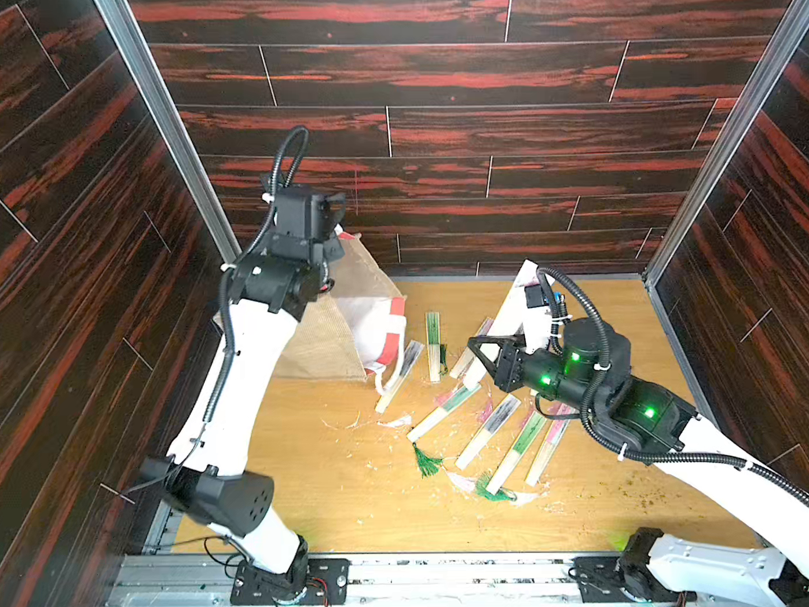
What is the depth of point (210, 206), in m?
1.034
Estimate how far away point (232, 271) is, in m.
0.500
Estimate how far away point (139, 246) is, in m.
0.799
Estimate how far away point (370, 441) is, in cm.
91.1
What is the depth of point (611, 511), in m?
0.827
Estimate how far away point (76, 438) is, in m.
0.665
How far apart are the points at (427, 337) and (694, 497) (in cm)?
65.7
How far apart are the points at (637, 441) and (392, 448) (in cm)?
55.7
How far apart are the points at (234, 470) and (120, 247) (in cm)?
55.7
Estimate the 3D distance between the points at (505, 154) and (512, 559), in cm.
82.2
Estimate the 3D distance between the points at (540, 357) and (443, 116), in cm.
57.9
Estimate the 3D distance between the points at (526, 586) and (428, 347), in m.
0.532
